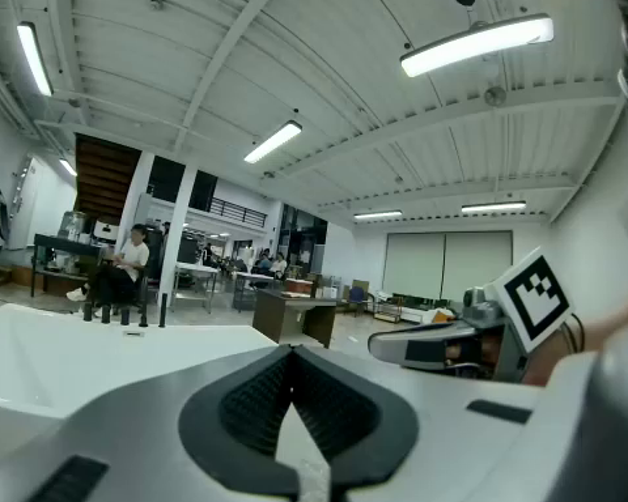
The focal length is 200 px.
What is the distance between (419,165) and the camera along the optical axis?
117.41 inches

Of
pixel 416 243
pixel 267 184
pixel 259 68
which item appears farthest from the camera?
pixel 416 243

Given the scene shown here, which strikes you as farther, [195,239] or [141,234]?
[195,239]

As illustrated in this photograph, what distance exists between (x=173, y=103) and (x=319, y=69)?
200.5cm

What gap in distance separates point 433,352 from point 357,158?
3.404 metres

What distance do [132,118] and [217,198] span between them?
11.862 feet

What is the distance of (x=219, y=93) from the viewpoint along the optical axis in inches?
71.74

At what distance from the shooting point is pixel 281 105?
2.058 m

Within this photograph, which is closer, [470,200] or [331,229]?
[470,200]

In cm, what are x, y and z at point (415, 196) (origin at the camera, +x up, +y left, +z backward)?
(110.2, -209.9, -383.8)

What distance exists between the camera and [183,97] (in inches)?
71.56

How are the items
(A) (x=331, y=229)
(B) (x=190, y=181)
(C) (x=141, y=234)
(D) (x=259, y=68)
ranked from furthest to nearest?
(A) (x=331, y=229), (B) (x=190, y=181), (C) (x=141, y=234), (D) (x=259, y=68)

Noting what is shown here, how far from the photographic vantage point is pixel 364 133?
95.70 inches

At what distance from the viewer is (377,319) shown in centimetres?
515.1

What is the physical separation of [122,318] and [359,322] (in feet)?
15.198

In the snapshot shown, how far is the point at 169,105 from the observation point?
6.255 ft

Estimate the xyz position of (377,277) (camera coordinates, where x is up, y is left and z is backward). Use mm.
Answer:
(-780, -1857, -5695)

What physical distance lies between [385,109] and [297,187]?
3.008m

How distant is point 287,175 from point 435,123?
2.590m

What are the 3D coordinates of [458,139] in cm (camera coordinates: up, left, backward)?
(145.0, -194.4, -214.9)

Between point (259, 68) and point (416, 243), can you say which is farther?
point (416, 243)

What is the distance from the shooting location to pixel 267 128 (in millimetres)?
2532

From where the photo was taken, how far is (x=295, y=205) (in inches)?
195.01
